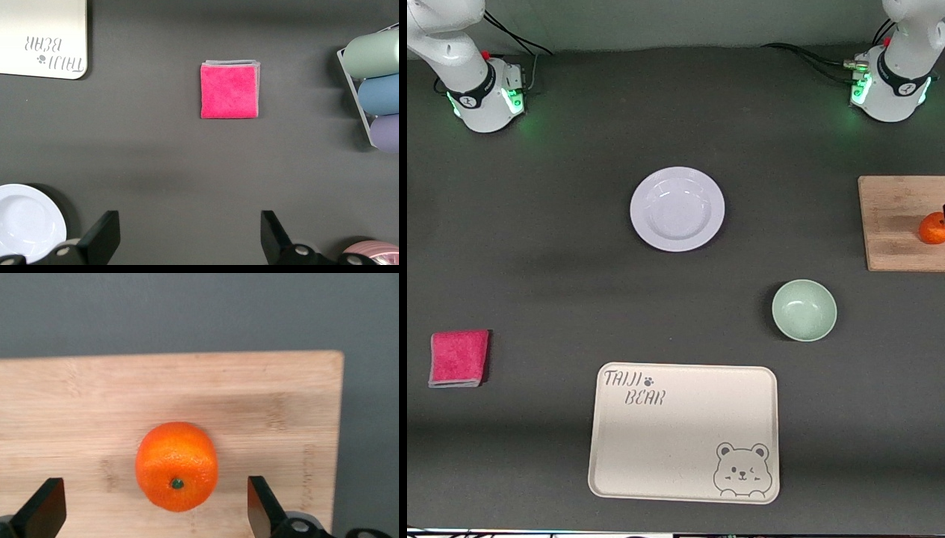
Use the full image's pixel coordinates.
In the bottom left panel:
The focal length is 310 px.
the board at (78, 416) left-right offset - 8 cm to the left
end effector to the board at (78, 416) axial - 12 cm
